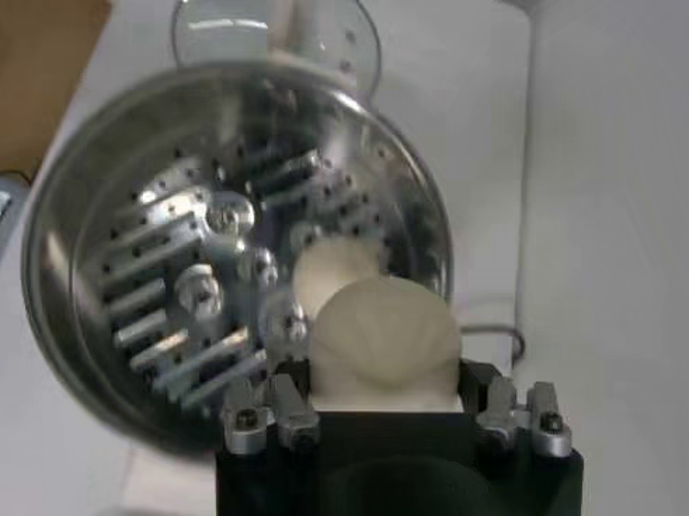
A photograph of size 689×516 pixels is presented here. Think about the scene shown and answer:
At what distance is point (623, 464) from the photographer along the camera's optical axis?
0.383 meters

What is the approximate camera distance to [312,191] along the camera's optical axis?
425mm

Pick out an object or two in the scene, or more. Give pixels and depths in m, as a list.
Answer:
- bun (385, 341): 0.213 m

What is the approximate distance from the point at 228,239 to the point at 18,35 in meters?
1.429

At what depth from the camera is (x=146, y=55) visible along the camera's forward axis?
23.44 inches

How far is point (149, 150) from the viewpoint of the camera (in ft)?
1.322

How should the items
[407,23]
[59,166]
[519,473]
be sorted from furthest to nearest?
[407,23] → [59,166] → [519,473]

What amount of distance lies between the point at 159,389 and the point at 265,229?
15.4 cm

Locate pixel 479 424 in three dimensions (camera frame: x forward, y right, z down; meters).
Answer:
(0.150, 0.045, 0.055)

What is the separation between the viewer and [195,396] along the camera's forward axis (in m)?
0.361

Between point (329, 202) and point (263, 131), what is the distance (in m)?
0.090

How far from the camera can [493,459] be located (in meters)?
0.142

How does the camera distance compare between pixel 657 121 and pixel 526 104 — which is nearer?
pixel 657 121

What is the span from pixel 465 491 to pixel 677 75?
0.481 metres

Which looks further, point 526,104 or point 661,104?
point 526,104

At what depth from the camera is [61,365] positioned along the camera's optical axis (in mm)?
288

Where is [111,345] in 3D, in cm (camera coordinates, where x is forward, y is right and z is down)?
(35.9, -18.0, 6.8)

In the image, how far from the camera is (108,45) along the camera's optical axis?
59.0cm
